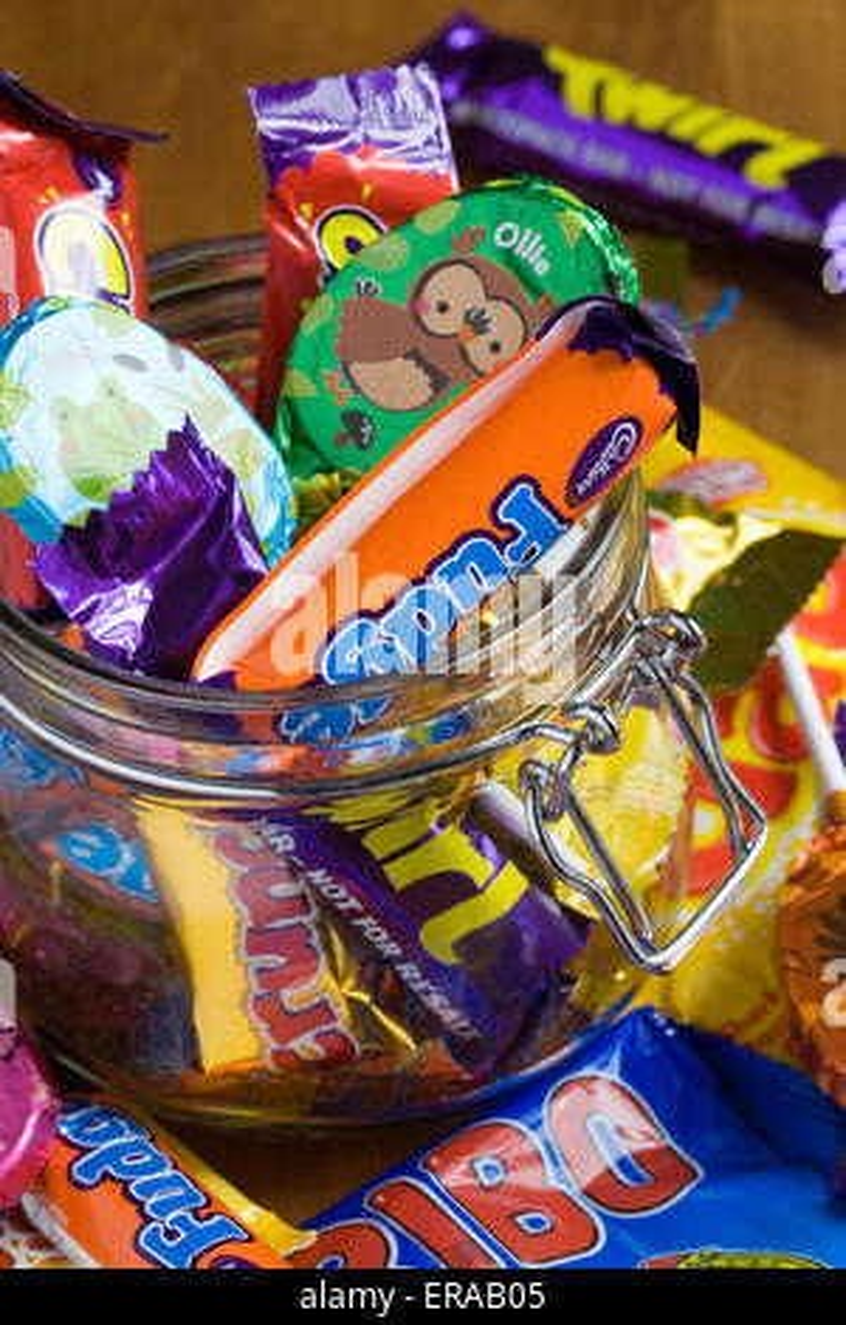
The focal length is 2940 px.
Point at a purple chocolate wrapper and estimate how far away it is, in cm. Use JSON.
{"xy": [444, 926], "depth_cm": 47.5}
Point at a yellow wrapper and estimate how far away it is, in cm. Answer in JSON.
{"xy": [249, 954], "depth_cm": 48.2}
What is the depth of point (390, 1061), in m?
0.498
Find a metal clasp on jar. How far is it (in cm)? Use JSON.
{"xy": [604, 737], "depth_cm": 46.1}
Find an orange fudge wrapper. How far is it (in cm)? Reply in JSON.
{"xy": [466, 497], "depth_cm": 44.3}
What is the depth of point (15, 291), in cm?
48.0
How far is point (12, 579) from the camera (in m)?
0.474
